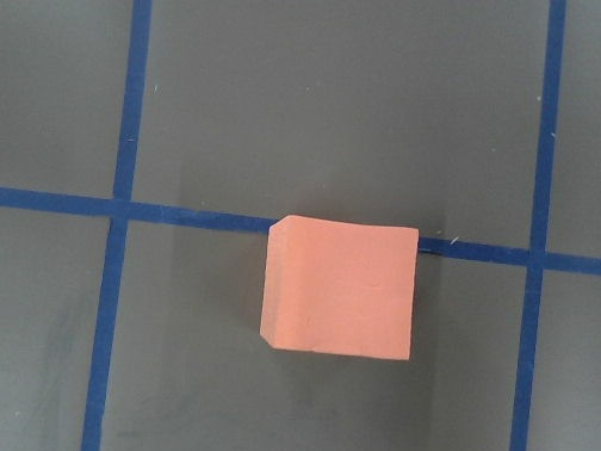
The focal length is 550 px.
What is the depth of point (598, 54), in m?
0.317
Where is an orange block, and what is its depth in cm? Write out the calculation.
Position in the image: (338, 295)
Endpoints: (334, 353), (345, 224)
Apparent size = sqrt((345 - 334)^2 + (353 - 224)^2) = 129 px
Actual size: about 5.7 cm
Depth = focal length * actual size / apparent size = 550 * 5.7 / 129 = 24.3 cm
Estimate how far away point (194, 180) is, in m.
0.298
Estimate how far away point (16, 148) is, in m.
0.290
